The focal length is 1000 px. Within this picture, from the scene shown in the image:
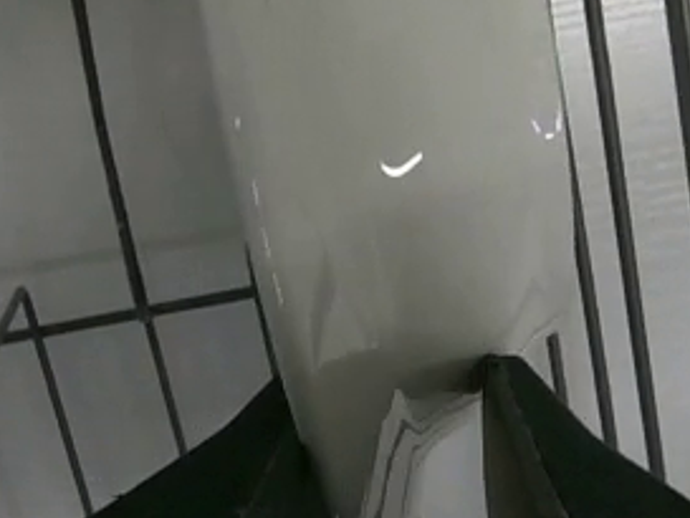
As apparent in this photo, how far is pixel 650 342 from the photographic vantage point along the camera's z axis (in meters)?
0.290

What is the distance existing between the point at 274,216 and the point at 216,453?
0.032m

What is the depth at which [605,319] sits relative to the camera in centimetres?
28.9

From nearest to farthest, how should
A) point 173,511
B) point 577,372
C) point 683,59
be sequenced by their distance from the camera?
point 173,511, point 683,59, point 577,372

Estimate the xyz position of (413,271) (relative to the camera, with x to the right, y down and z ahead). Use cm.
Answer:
(0.9, 0.2, 13.5)

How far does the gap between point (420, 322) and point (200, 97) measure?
0.522 feet

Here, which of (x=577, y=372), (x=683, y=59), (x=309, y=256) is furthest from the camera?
(x=577, y=372)

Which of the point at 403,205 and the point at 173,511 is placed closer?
the point at 173,511

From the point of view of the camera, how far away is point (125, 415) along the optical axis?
302 mm

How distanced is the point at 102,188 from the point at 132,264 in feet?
0.076

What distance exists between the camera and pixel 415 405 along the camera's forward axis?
14.0cm

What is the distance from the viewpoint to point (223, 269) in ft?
0.955

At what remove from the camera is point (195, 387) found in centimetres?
30.0

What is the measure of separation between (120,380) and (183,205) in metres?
0.056

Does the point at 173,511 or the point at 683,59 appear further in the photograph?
the point at 683,59

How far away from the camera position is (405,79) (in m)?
0.133

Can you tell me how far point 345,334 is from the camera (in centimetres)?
12.8

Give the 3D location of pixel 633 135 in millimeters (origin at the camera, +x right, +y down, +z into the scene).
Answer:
(81, -35, 275)

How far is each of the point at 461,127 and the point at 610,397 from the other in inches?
7.01

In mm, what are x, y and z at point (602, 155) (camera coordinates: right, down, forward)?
(73, -29, 277)

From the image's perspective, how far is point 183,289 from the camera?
29.2 centimetres

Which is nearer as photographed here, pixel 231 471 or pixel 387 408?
pixel 231 471

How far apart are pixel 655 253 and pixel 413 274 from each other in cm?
16.9
